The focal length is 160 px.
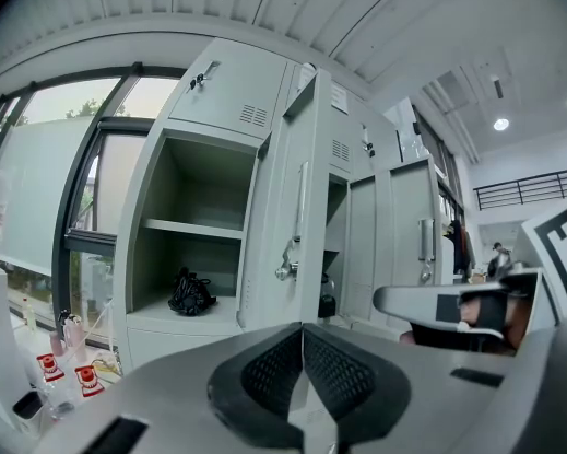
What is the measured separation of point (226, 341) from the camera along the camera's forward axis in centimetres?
7.8

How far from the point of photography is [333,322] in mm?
416

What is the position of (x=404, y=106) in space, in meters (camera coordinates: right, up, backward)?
(1.749, 1.863, -1.800)

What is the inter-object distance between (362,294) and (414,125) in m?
2.727

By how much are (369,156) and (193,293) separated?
0.726 meters

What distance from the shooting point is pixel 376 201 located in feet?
1.341

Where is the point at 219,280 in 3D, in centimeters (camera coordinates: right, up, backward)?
(-25.9, -20.8, -61.9)

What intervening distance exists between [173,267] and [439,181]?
3996 millimetres

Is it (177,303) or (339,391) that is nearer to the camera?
(339,391)

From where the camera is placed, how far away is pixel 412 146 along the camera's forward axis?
775 mm

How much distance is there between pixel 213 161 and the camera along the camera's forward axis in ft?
1.547

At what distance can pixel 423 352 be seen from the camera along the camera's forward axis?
0.047 m

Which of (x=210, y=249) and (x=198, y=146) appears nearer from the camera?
(x=198, y=146)

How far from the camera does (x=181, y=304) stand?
32.9 centimetres

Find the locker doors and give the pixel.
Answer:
(284, 177)

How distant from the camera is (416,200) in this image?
317 millimetres

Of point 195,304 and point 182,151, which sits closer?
point 195,304

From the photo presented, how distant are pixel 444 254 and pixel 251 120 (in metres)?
1.041
